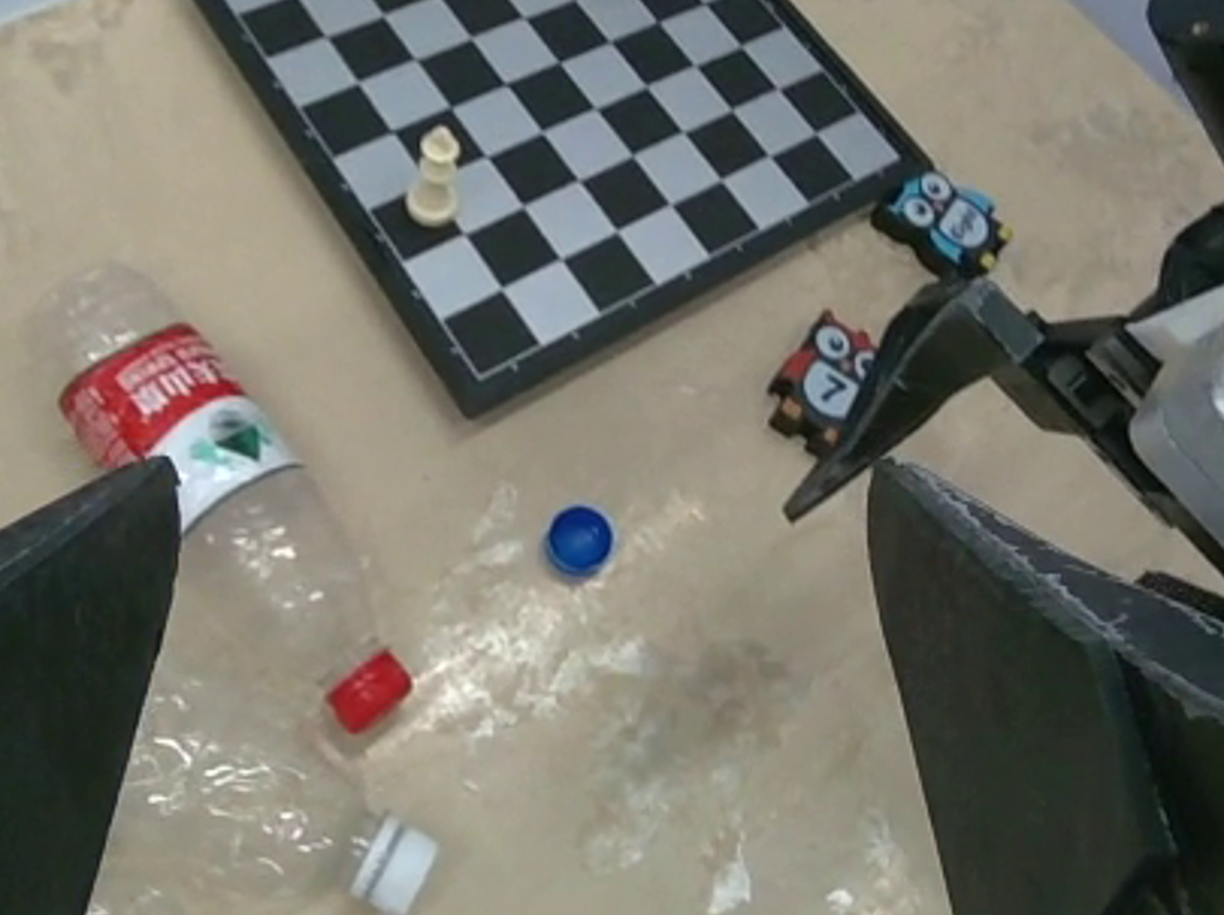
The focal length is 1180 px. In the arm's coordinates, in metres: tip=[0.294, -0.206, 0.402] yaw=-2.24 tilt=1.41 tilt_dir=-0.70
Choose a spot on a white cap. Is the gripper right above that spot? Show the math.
White cap: pixel (394, 871)
Spot straight below the gripper: (398, 837)
Error right in the image ≈ -0.001 m
Error up in the image ≈ -0.011 m
Image right, in the arm's axes = (cos(yaw), sin(yaw)) = (cos(-2.24), sin(-2.24)) = (-0.620, -0.784)
Image up, in the arm's axes = (-sin(yaw), cos(yaw)) = (0.784, -0.620)
Move = error right · image right + error up · image up = -0.001 · (-0.620, -0.784) + (-0.011) · (0.784, -0.620) = (-0.008, 0.008) m
Target = tip + move = (0.294, -0.206) + (-0.008, 0.008) = (0.286, -0.198) m
Length of the move = √((-0.008)² + 0.008²) = 0.011 m
Lined up (within 0.02 m)? 0.011 < 0.02, so yes
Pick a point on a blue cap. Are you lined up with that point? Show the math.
Blue cap: pixel (581, 532)
Spot straight below the gripper: (398, 837)
Error right in the image ≈ 0.076 m
Error up in the image ≈ 0.134 m
Image right, in the arm's axes = (cos(yaw), sin(yaw)) = (cos(-2.24), sin(-2.24)) = (-0.620, -0.784)
Image up, in the arm's axes = (-sin(yaw), cos(yaw)) = (0.784, -0.620)
Move = error right · image right + error up · image up = 0.076 · (-0.620, -0.784) + 0.134 · (0.784, -0.620) = (0.058, -0.143) m
Target = tip + move = (0.294, -0.206) + (0.058, -0.143) = (0.352, -0.349) m
Length of the move = √(0.058² + (-0.143)²) = 0.154 m
Lined up (within 0.02 m)? 0.154 ≥ 0.02, so no
